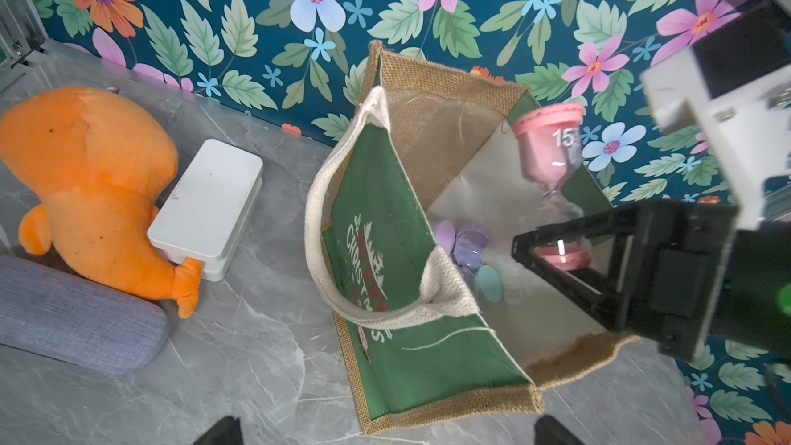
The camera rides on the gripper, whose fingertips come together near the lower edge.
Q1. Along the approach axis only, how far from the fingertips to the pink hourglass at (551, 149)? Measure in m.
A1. Still 0.154 m.

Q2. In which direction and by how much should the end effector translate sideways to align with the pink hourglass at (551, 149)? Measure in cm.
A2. Just about 10.9 cm to the right.

